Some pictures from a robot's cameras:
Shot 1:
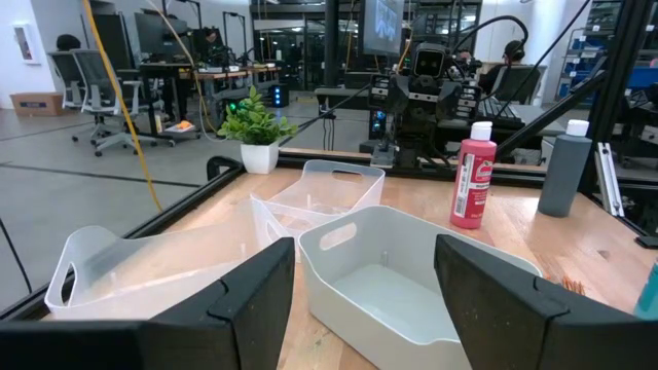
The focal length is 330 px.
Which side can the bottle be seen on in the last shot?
right
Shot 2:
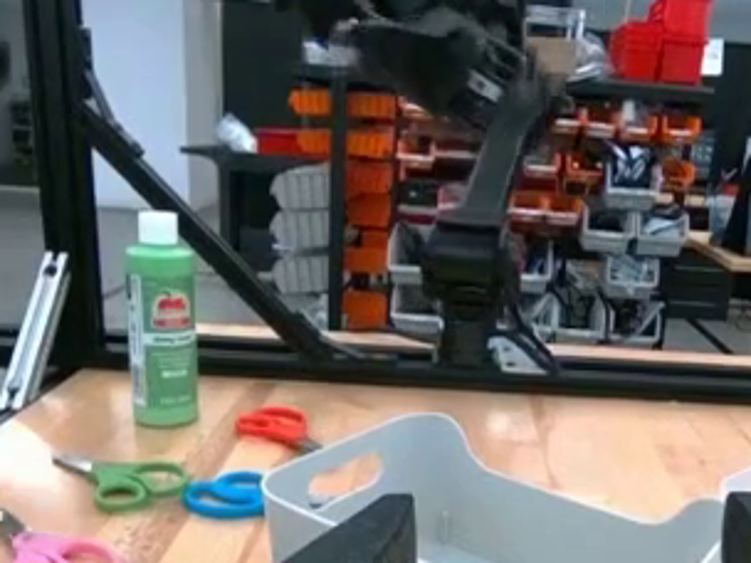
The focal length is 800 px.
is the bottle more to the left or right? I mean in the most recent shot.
left
